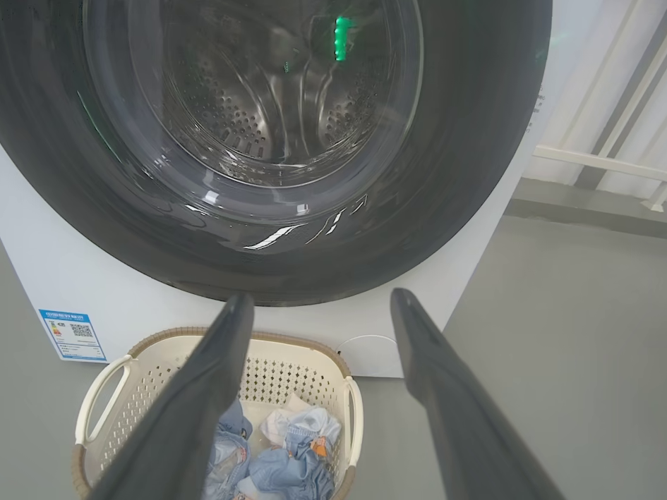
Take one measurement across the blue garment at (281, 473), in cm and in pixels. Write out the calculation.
Actual size ≈ 8.8 cm
Endpoints: (250, 473), (329, 473)
Apparent size = 329 − 250 = 79 px
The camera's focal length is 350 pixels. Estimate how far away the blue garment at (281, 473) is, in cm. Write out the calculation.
Depth = focal length × actual size ÷ apparent size = 350 × 8.8 ÷ 79 = 39.0 cm
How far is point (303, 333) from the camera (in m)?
0.51
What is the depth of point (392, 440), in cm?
52.2
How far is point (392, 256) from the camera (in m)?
0.38
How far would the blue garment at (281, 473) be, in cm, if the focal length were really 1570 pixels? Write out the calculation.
Depth = focal length × actual size ÷ apparent size = 1570 × 8.8 ÷ 79 = 174.9 cm
